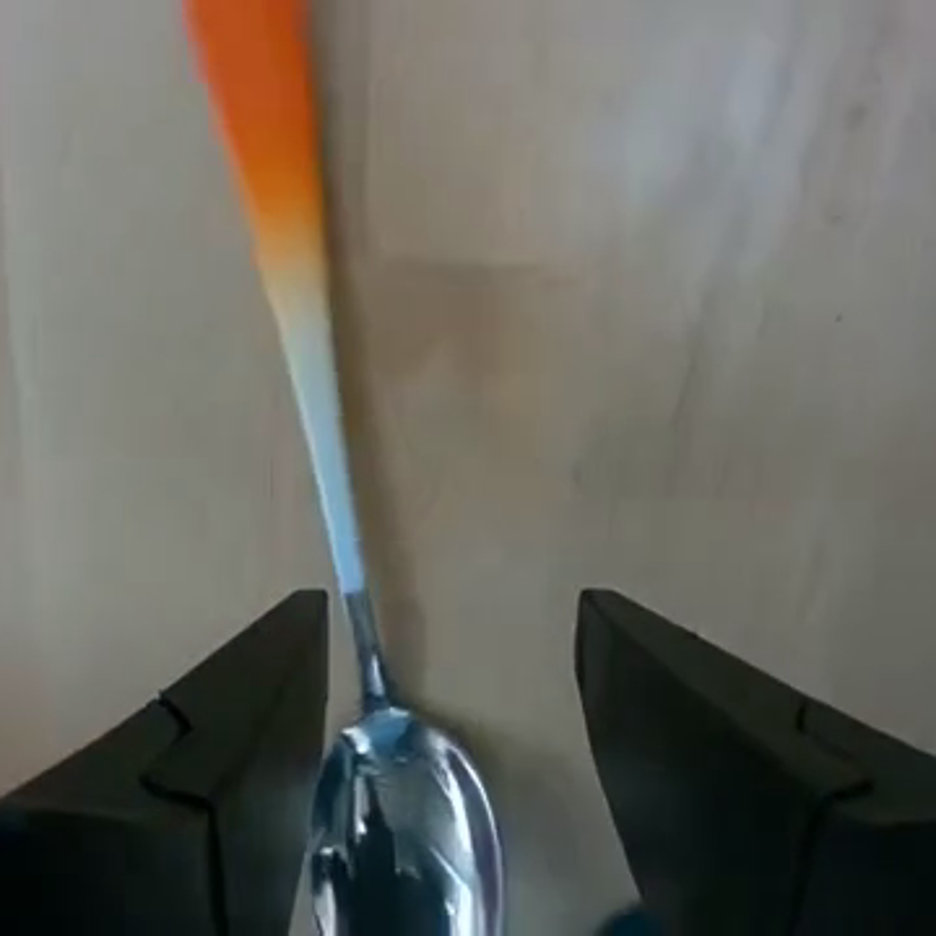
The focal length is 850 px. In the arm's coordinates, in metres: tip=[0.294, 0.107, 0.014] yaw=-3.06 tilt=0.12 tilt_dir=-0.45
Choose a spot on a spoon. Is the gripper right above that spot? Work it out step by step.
Spoon: at (321, 445)
Spot straight below the gripper: (463, 550)
Error right in the image ≈ -0.022 m
Error up in the image ≈ 0.017 m
Image right, in the arm's axes = (cos(yaw), sin(yaw)) = (cos(-3.06), sin(-3.06)) = (-0.997, -0.082)
Image up, in the arm's axes = (-sin(yaw), cos(yaw)) = (0.082, -0.997)
Move = error right × image right + error up × image up = -0.022 × (-0.997, -0.082) + 0.017 × (0.082, -0.997) = (0.023, -0.015) m
Target = tip + move = (0.294, 0.107) + (0.023, -0.015) = (0.317, 0.092) m
Length of the move = √(0.023² + (-0.015)²) = 0.027 m
Lined up (within 0.02 m)? 0.027 ≥ 0.02, so no
